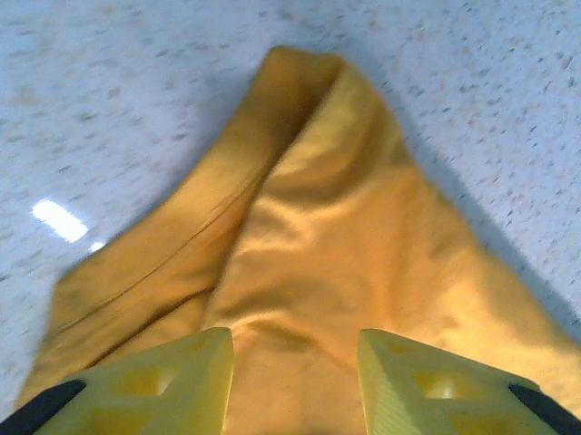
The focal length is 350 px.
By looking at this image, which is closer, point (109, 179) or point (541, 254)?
point (109, 179)

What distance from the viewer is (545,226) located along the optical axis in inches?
7.33

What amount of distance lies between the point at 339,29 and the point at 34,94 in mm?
121

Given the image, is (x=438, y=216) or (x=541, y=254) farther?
(x=541, y=254)

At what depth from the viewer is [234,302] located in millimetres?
151

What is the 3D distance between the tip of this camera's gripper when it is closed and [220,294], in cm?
6.5

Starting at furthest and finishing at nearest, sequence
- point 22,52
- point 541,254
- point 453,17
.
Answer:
point 541,254, point 453,17, point 22,52

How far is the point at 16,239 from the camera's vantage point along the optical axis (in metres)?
0.15

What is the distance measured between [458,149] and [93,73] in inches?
6.26

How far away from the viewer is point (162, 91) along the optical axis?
13.8cm

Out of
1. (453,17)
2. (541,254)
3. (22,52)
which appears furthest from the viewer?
(541,254)

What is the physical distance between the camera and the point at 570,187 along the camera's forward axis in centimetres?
18.2

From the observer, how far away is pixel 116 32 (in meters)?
0.13

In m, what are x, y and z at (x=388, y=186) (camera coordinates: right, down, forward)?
(0.041, -0.013, 0.147)

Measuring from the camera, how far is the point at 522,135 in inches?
6.64

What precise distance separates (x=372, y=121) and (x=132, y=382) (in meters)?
0.12

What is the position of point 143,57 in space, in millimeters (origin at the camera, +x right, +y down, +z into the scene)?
(-56, -61, 134)

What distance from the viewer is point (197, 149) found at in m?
0.15

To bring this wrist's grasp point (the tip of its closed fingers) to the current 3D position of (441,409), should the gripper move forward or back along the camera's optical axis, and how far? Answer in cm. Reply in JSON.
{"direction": "back", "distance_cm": 3.6}

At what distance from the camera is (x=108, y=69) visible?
0.13 meters

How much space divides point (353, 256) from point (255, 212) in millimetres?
50

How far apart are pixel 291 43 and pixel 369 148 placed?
5.2cm

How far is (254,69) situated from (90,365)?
15.0cm

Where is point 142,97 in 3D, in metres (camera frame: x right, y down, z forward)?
(-0.058, -0.047, 0.138)

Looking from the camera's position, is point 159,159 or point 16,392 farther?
point 16,392

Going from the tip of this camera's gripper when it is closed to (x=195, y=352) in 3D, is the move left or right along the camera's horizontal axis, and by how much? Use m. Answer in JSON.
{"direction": "left", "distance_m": 0.022}

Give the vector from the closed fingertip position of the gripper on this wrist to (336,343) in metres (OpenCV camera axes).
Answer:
(0.021, 0.027, 0.078)
